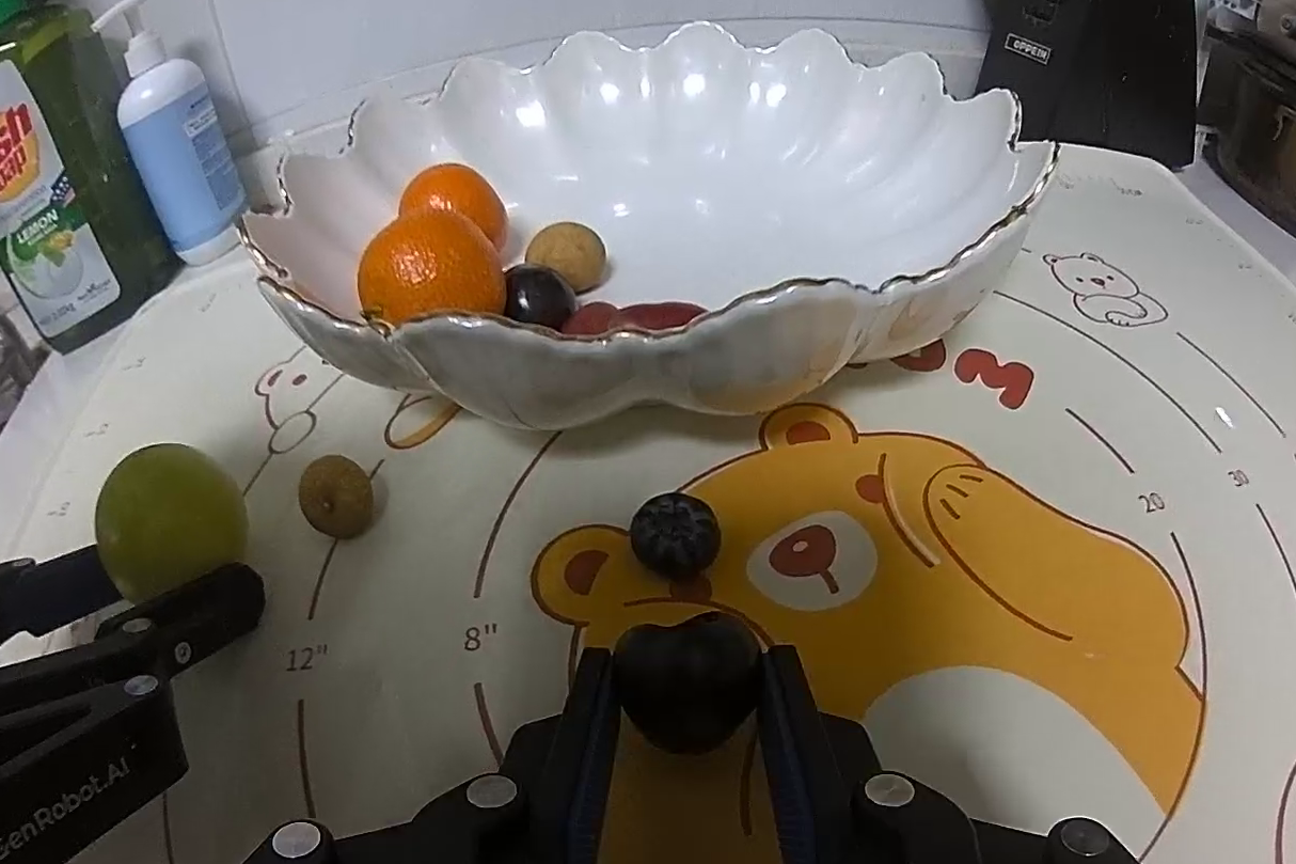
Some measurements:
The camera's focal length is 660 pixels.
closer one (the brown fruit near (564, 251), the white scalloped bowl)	The brown fruit.
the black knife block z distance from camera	0.26 m.
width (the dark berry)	0.02 m.
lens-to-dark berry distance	0.15 m.
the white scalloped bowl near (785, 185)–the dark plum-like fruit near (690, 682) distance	0.24 m.
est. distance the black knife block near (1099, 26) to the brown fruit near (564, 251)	0.35 m.
